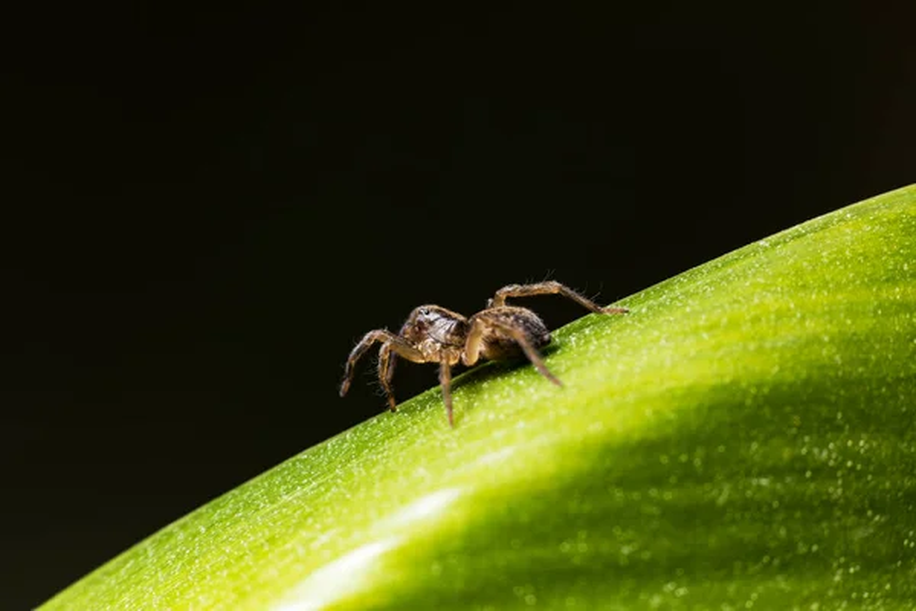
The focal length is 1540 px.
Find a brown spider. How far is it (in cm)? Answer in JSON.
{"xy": [466, 336], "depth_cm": 7.2}
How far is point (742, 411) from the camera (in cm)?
4.7
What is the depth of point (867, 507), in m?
0.048
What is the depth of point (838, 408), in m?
0.048
